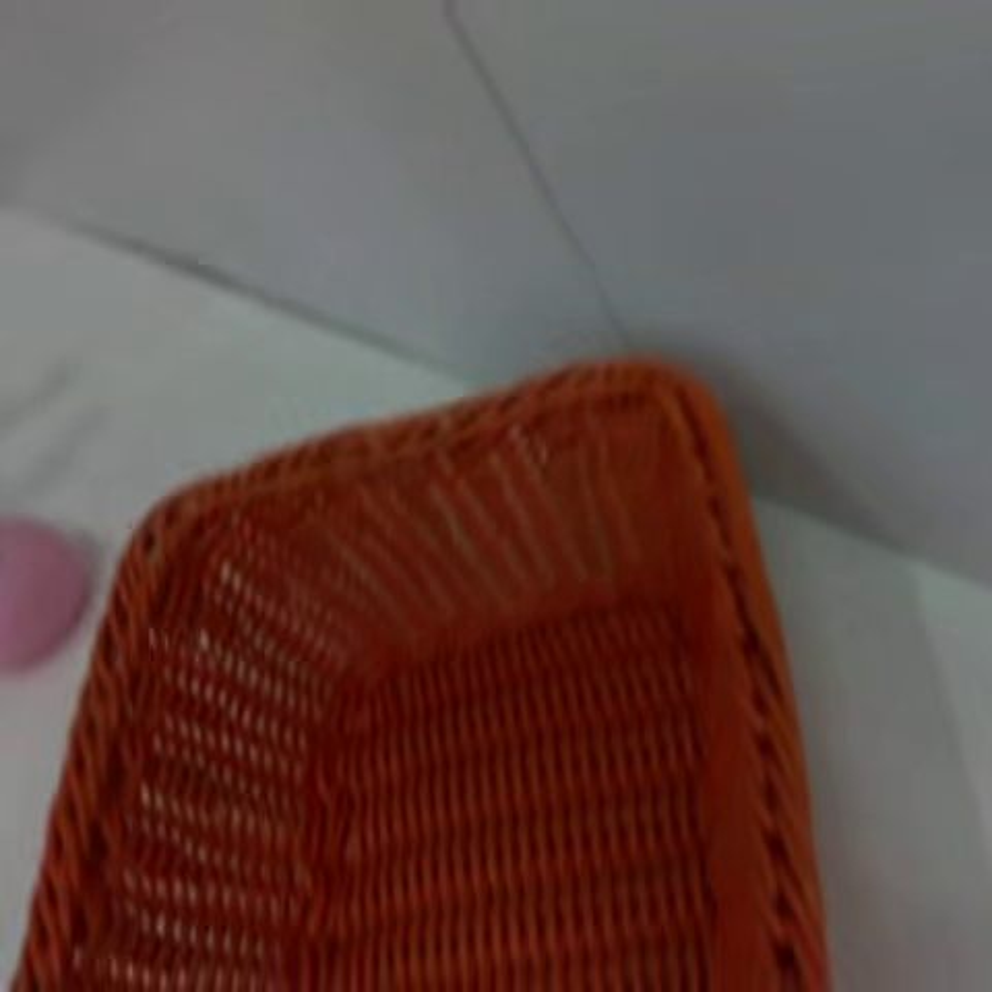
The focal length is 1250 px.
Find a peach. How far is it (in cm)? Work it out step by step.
Position in the image: (32, 590)
Edges: (46, 523), (46, 660)
Size in pixels = 660 − 523 = 137 px
Actual size ≈ 5.7 cm
Depth = focal length × actual size / size in pixels = 1250 × 5.7 / 137 = 52.0 cm
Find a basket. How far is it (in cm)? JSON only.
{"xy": [517, 724], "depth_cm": 43.5}
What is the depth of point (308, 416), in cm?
55.5
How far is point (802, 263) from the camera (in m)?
0.319
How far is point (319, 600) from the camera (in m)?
0.443
